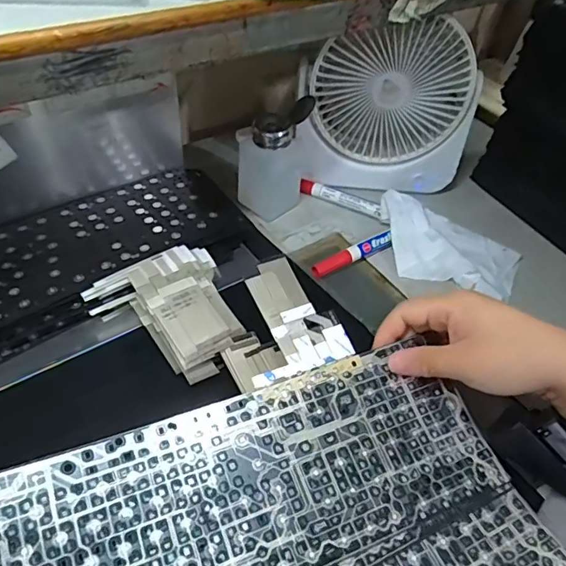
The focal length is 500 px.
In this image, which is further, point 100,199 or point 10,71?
point 100,199

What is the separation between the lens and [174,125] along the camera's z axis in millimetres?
538

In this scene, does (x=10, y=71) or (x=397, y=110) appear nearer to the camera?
(x=10, y=71)

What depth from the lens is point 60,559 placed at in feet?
0.934

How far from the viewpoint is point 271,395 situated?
1.170 feet

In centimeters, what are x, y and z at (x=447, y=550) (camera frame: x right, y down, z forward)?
(10.6, 17.2, 31.7)

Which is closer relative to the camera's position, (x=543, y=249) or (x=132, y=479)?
(x=132, y=479)

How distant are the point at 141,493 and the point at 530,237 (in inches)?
19.46

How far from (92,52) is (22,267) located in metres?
0.238

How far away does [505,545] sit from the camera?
32.0 centimetres

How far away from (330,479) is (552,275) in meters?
0.366

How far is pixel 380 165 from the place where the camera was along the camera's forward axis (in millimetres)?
582

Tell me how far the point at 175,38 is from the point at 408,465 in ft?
1.041

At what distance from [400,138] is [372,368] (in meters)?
0.297

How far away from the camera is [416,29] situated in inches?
18.62

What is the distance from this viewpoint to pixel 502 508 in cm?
33.6

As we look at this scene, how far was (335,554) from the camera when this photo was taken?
0.308m

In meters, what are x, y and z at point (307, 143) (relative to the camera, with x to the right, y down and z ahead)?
(0.028, -0.159, 0.575)

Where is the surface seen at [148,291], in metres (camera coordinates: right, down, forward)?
(-0.115, 0.007, 0.425)

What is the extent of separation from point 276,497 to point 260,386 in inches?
2.96

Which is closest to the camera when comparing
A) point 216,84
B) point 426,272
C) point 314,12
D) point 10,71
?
point 10,71

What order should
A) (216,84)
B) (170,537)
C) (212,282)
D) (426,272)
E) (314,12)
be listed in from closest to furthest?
(170,537), (314,12), (212,282), (426,272), (216,84)

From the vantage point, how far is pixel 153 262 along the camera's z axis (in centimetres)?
44.9
